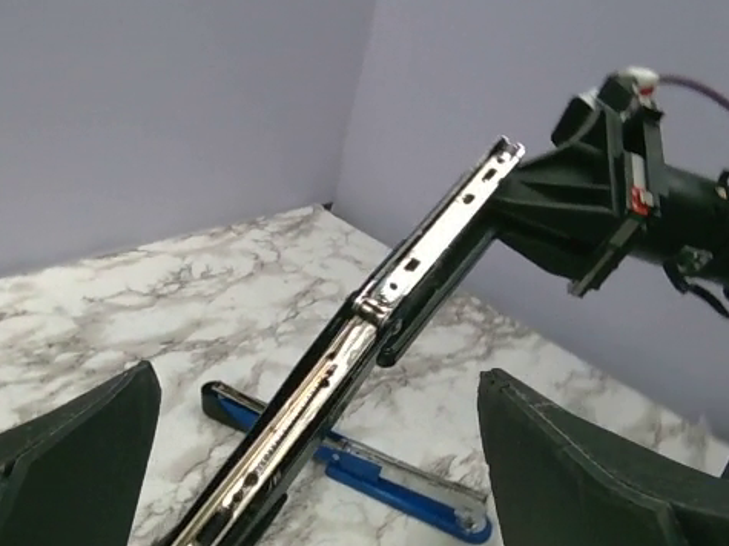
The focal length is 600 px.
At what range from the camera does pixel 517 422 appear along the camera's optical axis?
11.7 cm

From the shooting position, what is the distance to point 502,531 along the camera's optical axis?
127 millimetres

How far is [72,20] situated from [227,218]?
1.193 ft

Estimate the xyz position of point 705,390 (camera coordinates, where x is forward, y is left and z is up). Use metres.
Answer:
(0.761, -0.429, -0.148)

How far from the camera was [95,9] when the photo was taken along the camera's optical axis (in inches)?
24.96

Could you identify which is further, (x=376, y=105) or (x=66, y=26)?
(x=376, y=105)

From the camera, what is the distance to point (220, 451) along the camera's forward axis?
0.527 m

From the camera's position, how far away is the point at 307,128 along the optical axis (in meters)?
0.963

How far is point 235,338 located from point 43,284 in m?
0.235

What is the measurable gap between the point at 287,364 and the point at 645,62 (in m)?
0.546

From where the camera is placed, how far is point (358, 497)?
518 mm

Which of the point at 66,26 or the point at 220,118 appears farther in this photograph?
the point at 220,118

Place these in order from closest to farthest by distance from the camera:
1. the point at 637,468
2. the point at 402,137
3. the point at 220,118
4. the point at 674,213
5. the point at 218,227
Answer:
the point at 637,468, the point at 674,213, the point at 220,118, the point at 218,227, the point at 402,137

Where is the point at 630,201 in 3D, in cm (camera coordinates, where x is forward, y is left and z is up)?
(31.7, -13.7, 3.7)

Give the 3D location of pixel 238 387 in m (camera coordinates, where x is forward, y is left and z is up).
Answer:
(0.606, 0.129, -0.117)

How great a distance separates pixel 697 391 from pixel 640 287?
0.492ft

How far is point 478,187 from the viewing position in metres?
0.311

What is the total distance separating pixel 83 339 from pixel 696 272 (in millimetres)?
558

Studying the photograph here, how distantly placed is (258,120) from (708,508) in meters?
0.872

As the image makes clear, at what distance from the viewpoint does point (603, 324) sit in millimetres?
824

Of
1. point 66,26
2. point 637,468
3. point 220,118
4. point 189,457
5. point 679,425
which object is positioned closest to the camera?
point 637,468

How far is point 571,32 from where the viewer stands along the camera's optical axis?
30.47 inches

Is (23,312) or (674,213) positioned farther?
(23,312)
